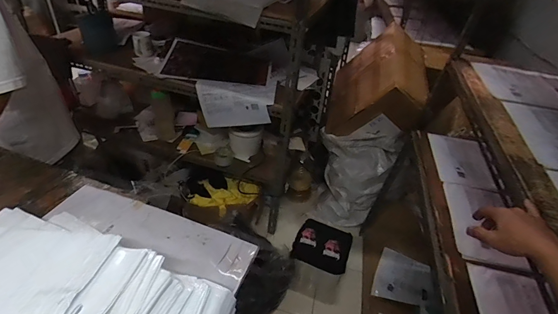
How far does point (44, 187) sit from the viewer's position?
0.791 meters

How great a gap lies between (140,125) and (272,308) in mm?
1127

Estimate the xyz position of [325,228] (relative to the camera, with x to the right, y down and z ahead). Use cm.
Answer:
(22.9, 35.1, 163.1)

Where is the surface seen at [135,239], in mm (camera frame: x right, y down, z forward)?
(-302, 174, 693)

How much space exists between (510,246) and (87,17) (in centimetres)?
178.9

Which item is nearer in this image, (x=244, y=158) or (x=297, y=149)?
(x=244, y=158)

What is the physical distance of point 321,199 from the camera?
194.3 cm

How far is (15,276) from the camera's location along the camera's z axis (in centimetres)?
55.5

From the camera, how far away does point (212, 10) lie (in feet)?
3.955

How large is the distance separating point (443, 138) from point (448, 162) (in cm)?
17.1

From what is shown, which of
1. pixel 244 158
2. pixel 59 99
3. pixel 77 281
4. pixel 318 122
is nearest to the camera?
pixel 77 281

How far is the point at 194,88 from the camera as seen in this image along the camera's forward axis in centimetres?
142.2

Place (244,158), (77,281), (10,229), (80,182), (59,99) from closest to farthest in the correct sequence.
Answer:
1. (77,281)
2. (10,229)
3. (80,182)
4. (59,99)
5. (244,158)

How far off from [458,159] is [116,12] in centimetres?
191.3

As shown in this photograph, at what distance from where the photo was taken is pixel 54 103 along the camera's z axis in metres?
1.038

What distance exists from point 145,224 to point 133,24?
1.566m

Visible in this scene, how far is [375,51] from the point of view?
185.5 cm

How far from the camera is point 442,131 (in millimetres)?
1664

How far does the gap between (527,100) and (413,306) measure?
992 mm

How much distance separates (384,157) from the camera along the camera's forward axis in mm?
1630

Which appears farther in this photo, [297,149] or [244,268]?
[297,149]

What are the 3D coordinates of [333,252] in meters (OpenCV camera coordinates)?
(0.250, 0.439, 1.522)

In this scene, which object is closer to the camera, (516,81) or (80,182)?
(80,182)
